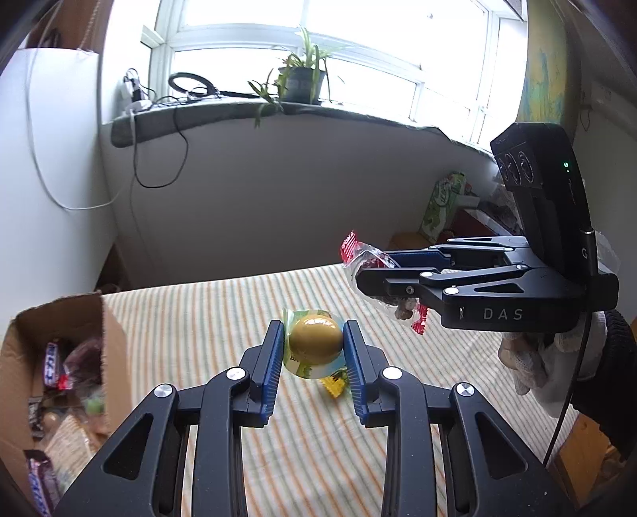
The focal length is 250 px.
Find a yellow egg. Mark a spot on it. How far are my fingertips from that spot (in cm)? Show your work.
Where the fingertips would meet: pixel (312, 327), depth ≈ 13.1 cm
Yellow egg: pixel (315, 336), depth ≈ 11.2 cm
Ahead = object depth − fingertip depth = 11.2 − 13.1 = -1.9 cm
Right of the fingertips ≈ 0.1 cm
Down from the fingertips ≈ -0.1 cm
Total distance = √(ahead² + right² + down²) = √((-1.9)² + 0.1² + (-0.1)²) = 1.9 cm
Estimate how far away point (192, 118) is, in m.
0.450
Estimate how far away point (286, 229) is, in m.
0.734
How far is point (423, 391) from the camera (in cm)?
6.5
